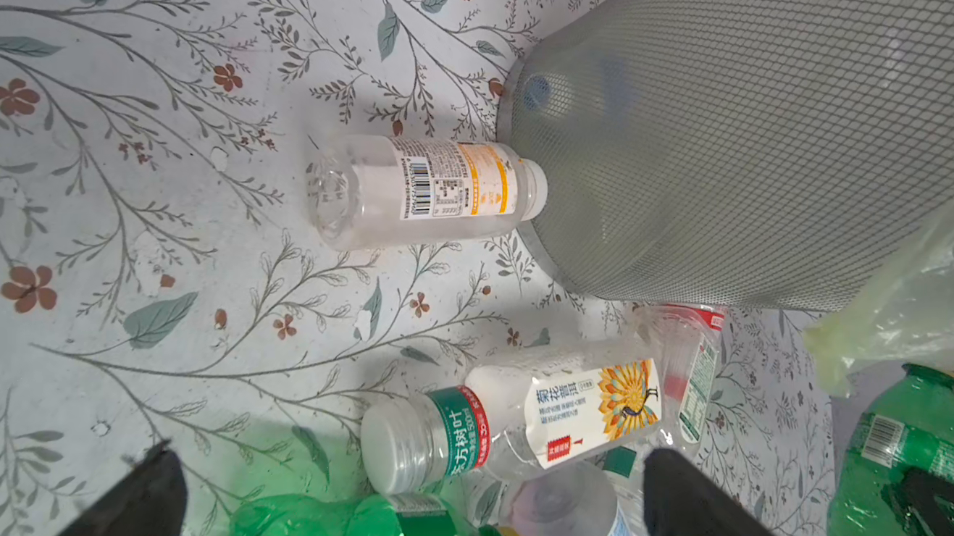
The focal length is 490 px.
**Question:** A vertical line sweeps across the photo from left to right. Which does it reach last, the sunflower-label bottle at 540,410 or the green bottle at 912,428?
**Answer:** the green bottle

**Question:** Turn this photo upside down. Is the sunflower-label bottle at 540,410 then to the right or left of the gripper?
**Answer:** left

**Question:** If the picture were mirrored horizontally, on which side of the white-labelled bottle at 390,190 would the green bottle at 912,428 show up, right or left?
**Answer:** left

